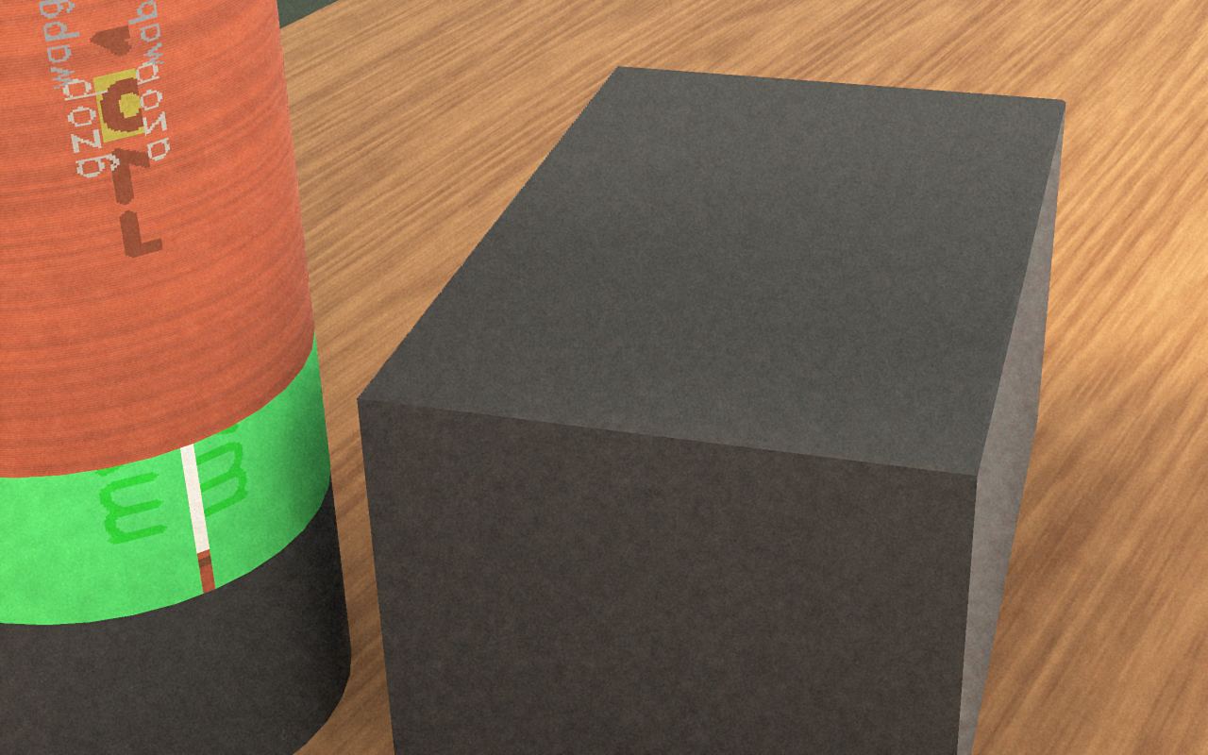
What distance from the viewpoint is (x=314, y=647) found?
0.336 m

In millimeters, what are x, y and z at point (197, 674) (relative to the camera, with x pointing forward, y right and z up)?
(316, -65, -47)

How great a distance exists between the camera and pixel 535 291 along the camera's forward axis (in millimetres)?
323

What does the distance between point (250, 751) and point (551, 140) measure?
27.5cm

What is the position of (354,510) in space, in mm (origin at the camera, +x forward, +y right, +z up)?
(403, -51, -27)

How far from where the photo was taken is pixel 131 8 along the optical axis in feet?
0.869

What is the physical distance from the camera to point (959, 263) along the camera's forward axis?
12.86 inches

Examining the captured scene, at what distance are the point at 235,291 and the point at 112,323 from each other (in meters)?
0.020

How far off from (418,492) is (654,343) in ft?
0.140

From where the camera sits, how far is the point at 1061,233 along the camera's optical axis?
0.504 m

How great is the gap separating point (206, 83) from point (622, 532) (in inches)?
3.47

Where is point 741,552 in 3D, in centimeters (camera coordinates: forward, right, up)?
(28.9, 2.0, -2.6)

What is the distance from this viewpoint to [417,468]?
299mm

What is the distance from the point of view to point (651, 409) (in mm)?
289

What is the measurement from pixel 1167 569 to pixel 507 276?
142 mm

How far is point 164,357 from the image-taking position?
28.9 centimetres

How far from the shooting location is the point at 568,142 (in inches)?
14.81

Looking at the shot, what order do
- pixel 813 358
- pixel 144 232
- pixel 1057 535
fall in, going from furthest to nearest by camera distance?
pixel 1057 535
pixel 813 358
pixel 144 232

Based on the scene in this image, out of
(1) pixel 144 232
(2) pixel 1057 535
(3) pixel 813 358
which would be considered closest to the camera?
(1) pixel 144 232

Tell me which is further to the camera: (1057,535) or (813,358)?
(1057,535)

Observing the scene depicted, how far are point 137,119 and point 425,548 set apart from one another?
79mm

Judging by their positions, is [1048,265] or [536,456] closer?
[536,456]

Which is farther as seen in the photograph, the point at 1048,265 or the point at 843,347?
the point at 1048,265
